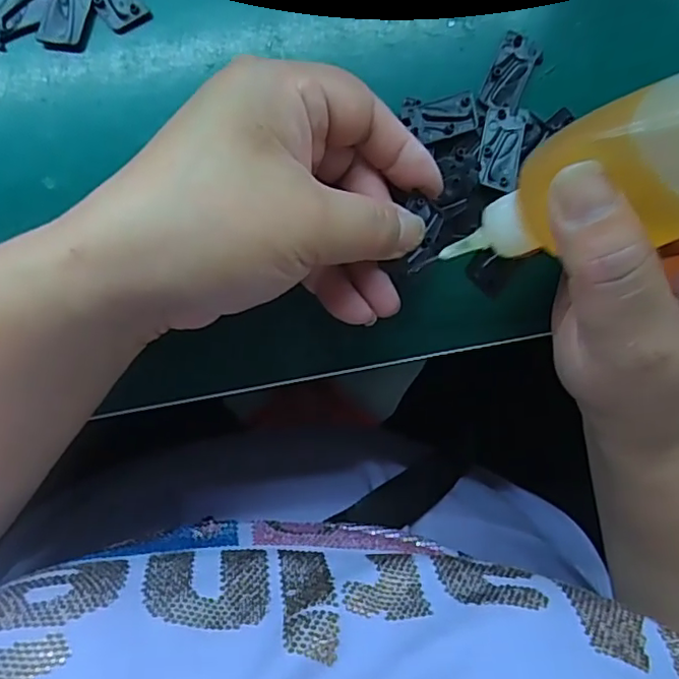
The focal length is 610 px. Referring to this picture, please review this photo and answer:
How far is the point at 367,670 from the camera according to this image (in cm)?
17.2

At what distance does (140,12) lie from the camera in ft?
0.816

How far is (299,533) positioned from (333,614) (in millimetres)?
65

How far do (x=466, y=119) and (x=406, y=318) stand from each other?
87mm

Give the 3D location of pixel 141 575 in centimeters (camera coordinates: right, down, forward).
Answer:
(-6.6, 7.9, 20.2)

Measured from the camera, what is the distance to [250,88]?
0.185 m

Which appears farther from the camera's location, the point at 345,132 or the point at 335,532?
the point at 335,532

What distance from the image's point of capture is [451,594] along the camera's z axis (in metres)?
0.203

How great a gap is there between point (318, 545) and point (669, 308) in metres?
0.152

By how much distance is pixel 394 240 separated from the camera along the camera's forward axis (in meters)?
0.218

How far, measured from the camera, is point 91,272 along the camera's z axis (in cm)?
17.4

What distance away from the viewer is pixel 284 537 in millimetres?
245

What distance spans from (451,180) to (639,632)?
17.6 cm

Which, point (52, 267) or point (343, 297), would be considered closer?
point (52, 267)

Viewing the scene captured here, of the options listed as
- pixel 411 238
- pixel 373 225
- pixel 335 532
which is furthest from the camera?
pixel 335 532

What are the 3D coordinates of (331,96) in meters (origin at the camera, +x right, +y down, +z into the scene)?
(-0.003, -0.080, 0.200)

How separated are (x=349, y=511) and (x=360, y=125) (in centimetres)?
18.8

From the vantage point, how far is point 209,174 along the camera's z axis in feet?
0.580

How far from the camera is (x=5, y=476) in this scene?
214mm

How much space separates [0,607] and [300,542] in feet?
0.343

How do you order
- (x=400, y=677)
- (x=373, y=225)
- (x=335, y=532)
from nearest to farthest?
(x=400, y=677), (x=373, y=225), (x=335, y=532)

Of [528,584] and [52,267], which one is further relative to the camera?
[528,584]

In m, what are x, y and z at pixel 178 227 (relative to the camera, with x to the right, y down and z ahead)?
(-0.046, -0.032, 0.173)
